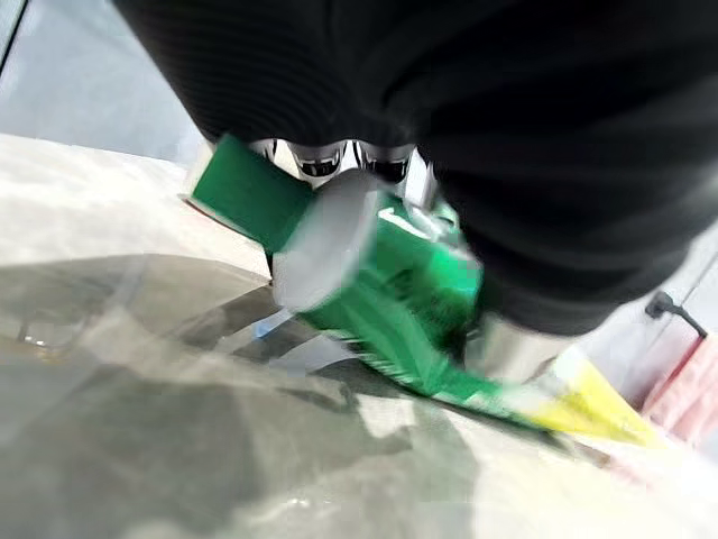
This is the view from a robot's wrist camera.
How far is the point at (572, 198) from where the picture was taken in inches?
around 2.4 inches
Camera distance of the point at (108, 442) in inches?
around 2.9 inches
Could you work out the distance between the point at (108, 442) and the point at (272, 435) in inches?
around 1.5 inches
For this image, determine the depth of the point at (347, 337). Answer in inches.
around 4.9 inches
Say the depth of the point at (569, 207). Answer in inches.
around 2.4 inches
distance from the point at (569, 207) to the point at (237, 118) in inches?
around 3.1 inches
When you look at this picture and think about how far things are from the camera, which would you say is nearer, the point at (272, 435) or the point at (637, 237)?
the point at (637, 237)
